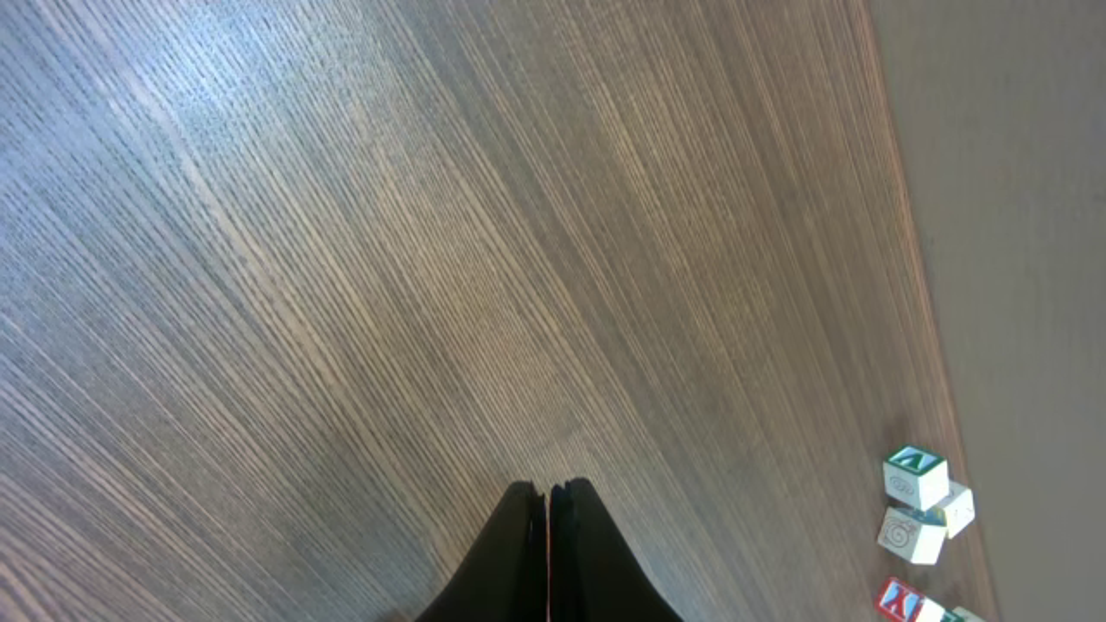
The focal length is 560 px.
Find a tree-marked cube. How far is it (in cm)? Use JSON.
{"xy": [916, 469], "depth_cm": 40.0}
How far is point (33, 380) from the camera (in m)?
0.206
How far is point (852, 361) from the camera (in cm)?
38.7
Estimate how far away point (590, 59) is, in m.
0.275
